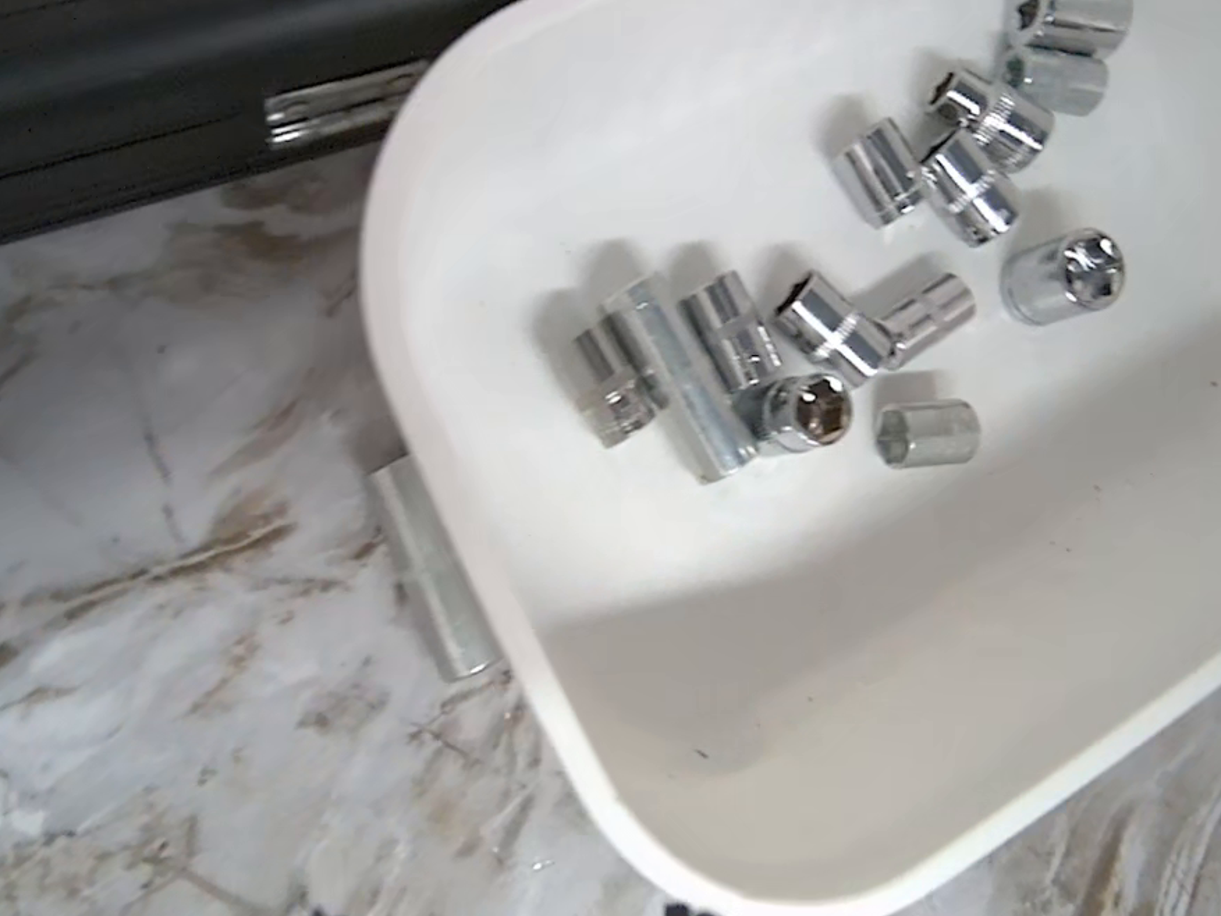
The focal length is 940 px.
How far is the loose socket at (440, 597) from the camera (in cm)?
19.3
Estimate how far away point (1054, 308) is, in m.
0.241
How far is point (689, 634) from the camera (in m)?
0.226
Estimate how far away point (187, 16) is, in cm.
15.6
